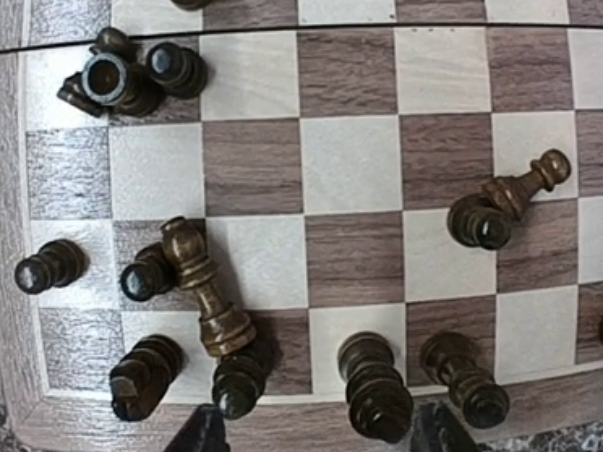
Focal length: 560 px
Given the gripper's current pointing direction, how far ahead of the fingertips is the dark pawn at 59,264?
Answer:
approximately 6.2 cm
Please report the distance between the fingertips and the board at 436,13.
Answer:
approximately 13.0 cm
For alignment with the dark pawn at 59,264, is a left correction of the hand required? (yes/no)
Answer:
yes
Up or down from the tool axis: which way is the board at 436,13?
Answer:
up
